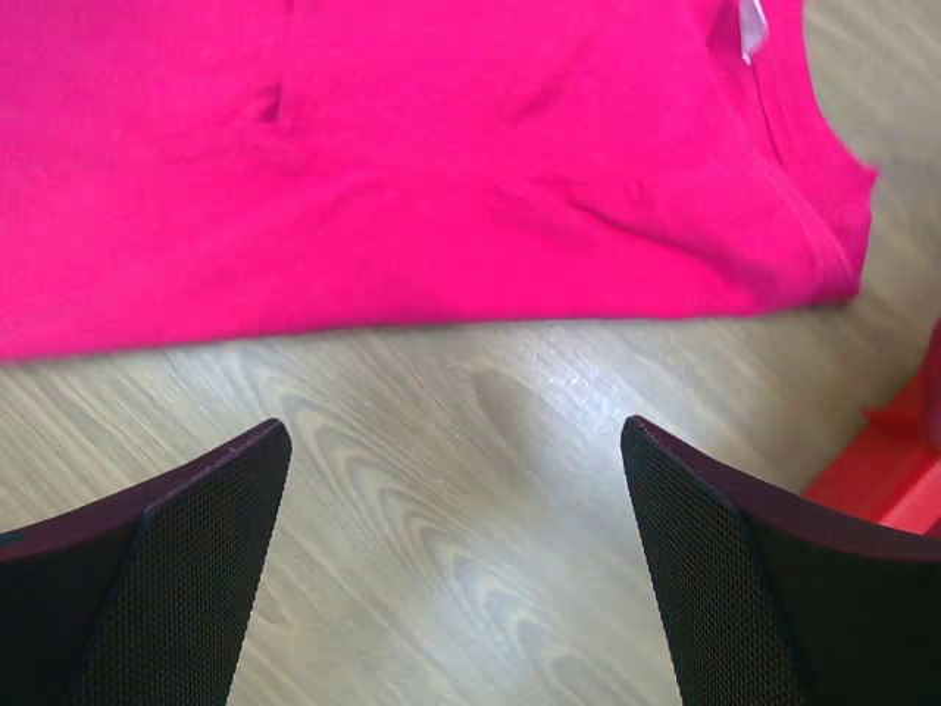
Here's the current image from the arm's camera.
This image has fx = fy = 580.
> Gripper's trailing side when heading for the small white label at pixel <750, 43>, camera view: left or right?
Left.
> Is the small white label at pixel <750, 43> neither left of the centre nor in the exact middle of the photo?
Yes.
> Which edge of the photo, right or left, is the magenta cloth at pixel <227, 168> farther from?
Right.
